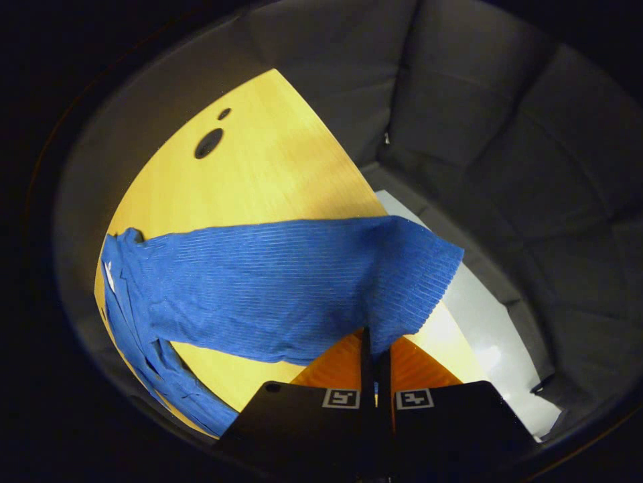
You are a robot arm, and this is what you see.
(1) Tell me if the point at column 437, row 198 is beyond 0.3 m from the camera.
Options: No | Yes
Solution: Yes
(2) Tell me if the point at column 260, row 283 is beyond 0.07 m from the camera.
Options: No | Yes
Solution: Yes
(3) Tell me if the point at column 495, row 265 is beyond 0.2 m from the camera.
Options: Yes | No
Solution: Yes
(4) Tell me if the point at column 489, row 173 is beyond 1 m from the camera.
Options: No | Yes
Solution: No
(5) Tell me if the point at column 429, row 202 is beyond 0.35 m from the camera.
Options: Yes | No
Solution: Yes
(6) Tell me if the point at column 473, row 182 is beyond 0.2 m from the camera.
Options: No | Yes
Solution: Yes
